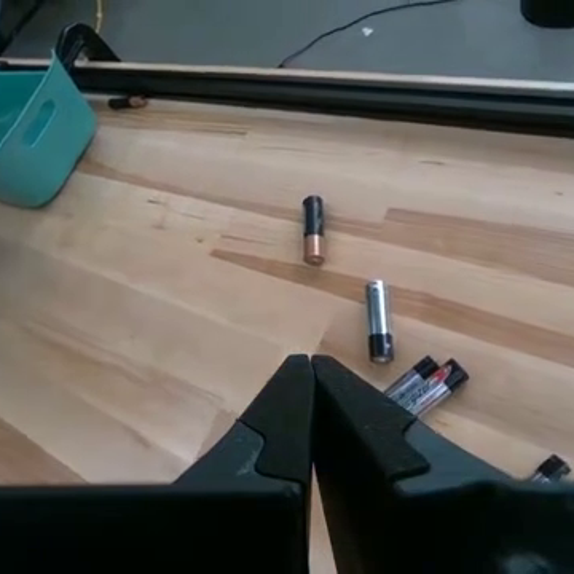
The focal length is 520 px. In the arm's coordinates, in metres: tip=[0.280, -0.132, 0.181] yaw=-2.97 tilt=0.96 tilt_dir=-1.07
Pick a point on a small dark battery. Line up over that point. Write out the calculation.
Small dark battery: at (311, 204)
Going straight down, the gripper lands at: (451, 499)
Gap right in the picture ≈ -0.058 m
Gap up in the picture ≈ 0.191 m
Picture right, in the arm's axes = (cos(yaw), sin(yaw)) = (cos(-2.97), sin(-2.97)) = (-0.985, -0.171)
Picture up, in the arm's axes = (-sin(yaw), cos(yaw)) = (0.171, -0.985)
Move = gap right × picture right + gap up × picture up = -0.058 × (-0.985, -0.171) + 0.191 × (0.171, -0.985) = (0.090, -0.178) m
Goal = tip + move = (0.280, -0.132) + (0.090, -0.178) = (0.370, -0.310) m
Length of the move = √(0.090² + (-0.178)²) = 0.199 m
Lined up to begin with (within 0.02 m)? 0.199 ≥ 0.02, so no
